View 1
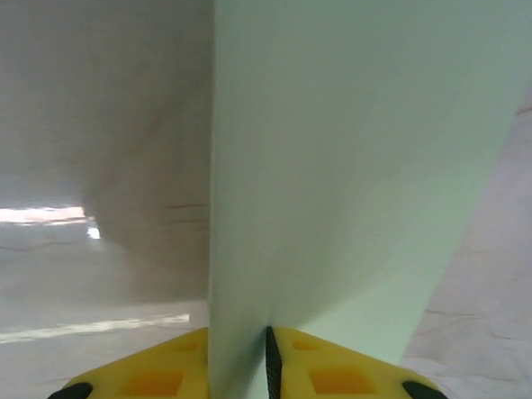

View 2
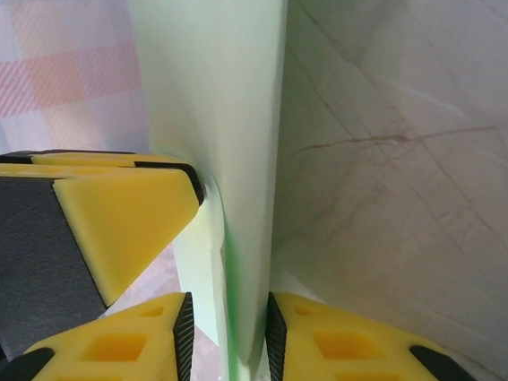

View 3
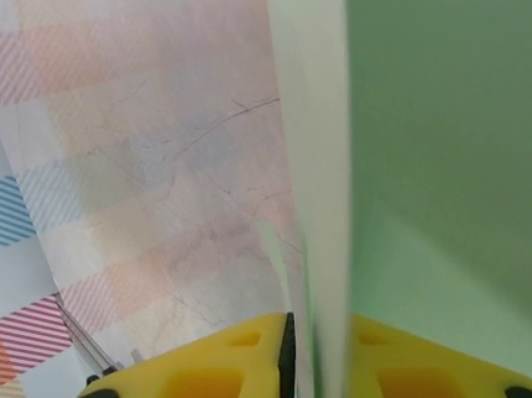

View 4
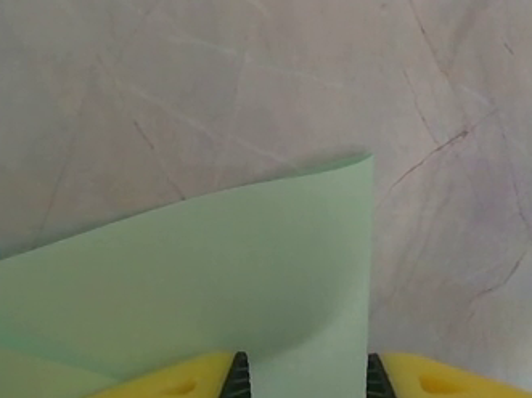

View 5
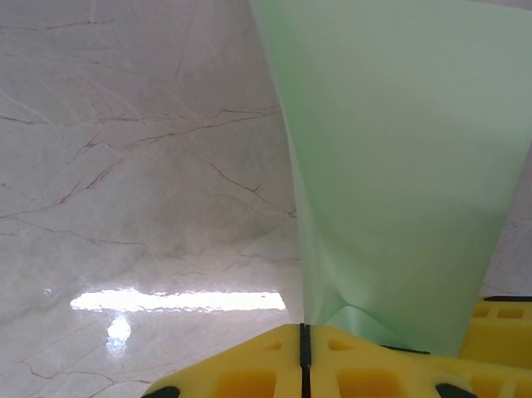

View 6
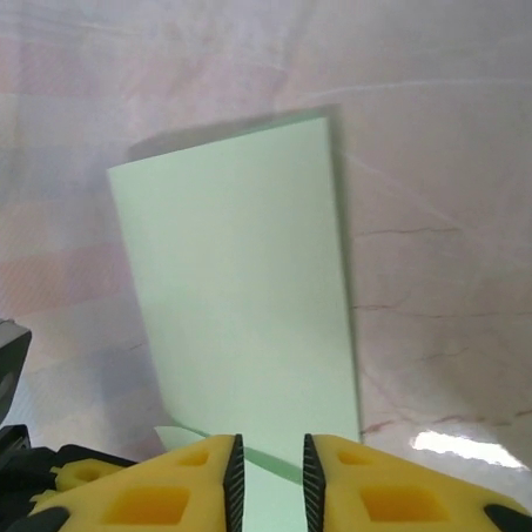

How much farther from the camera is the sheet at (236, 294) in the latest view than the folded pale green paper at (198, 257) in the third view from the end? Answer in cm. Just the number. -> 5.6
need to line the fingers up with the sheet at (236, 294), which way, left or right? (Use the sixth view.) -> left
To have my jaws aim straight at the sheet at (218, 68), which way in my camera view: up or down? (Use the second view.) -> up
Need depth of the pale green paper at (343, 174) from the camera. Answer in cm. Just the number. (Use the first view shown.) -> 9.4
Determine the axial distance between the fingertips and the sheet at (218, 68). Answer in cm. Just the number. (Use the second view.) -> 2.8
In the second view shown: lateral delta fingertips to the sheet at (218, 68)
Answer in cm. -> 0.3 left
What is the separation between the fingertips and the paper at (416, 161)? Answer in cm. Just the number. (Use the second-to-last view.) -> 7.4
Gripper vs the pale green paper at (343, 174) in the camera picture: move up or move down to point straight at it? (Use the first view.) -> up
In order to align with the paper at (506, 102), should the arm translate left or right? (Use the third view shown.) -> right
